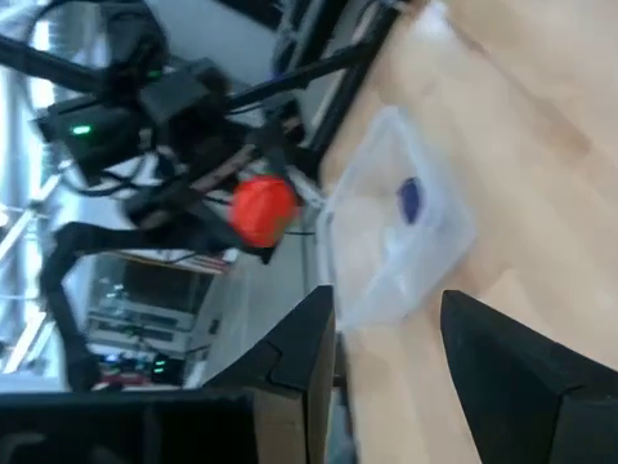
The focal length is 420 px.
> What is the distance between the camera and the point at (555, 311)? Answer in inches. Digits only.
9.7
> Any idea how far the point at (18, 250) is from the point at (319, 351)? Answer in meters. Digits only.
5.360
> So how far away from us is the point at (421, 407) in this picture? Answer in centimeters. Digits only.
33.9
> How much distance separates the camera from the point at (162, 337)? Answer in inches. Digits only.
173.8
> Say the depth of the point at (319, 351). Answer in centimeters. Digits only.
7.2
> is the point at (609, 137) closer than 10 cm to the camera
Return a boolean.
False
